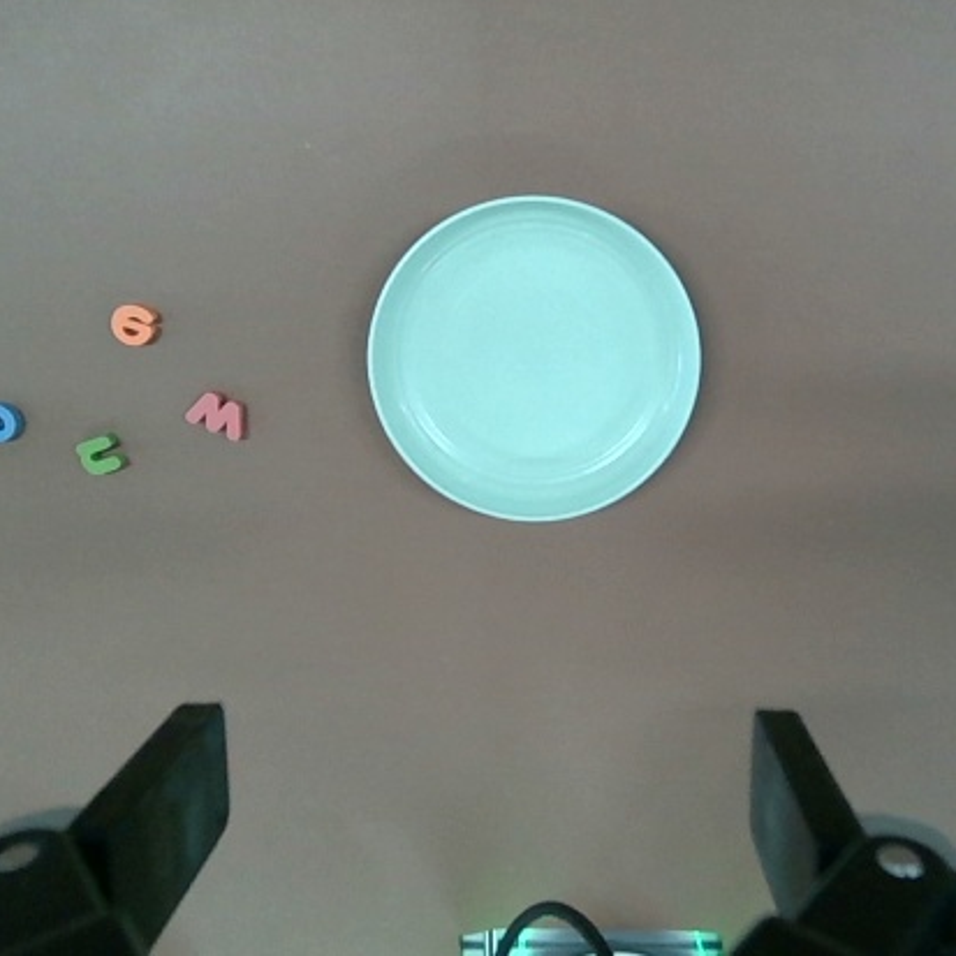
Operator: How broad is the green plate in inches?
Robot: 7.9 inches
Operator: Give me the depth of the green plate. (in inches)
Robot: 21.9 inches
